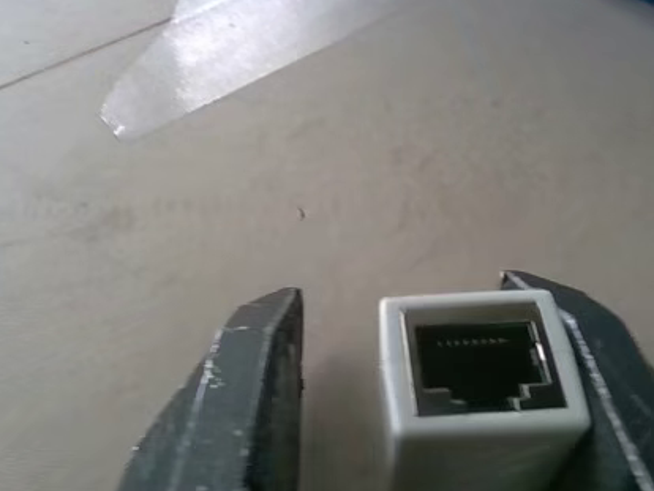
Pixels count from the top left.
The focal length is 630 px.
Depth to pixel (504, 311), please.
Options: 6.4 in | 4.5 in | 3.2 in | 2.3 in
3.2 in

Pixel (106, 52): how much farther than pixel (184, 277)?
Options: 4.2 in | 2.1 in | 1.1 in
2.1 in

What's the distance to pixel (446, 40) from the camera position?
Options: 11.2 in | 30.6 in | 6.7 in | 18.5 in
6.7 in

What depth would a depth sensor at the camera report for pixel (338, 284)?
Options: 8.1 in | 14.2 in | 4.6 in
4.6 in

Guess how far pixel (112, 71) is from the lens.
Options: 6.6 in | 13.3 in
6.6 in

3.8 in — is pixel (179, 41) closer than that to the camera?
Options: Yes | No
No

